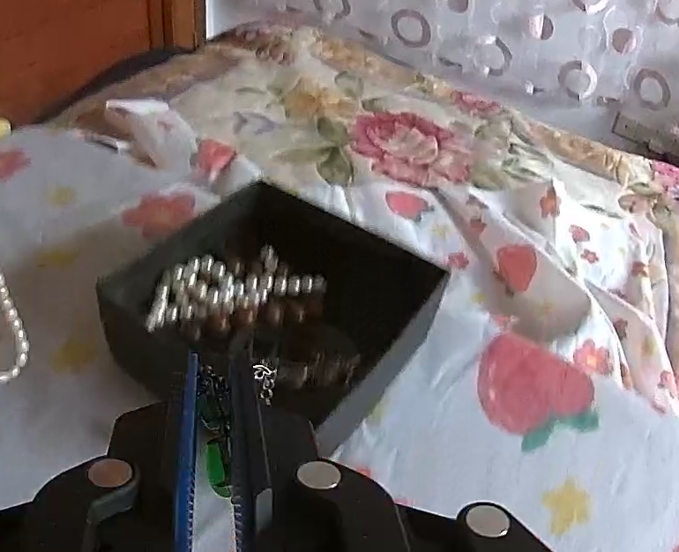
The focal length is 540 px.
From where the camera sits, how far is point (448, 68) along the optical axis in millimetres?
1936

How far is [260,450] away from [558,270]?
70.8 cm

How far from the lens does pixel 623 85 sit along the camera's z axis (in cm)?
168.5

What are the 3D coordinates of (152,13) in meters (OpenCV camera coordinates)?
(-0.442, -0.652, 1.176)

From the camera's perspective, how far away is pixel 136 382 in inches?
10.54

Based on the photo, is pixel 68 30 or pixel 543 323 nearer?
pixel 543 323

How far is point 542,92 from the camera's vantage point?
6.028 feet

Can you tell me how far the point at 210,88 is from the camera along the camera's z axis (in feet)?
3.399

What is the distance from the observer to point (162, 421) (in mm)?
94

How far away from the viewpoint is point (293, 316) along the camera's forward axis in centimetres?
28.5

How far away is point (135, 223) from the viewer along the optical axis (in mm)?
361

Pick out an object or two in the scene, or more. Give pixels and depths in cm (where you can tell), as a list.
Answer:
- green pendant [218, 455]
- black jewelry box [392, 362]
- folded floral quilt [392, 142]: 104.5 cm

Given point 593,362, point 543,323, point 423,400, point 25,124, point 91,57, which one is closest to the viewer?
point 423,400

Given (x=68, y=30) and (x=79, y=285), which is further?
(x=68, y=30)

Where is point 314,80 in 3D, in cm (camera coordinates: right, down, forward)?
(-4.5, -43.0, 115.2)

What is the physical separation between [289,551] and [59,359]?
242 mm

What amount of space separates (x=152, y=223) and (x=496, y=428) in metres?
0.262

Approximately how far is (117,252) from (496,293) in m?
0.565
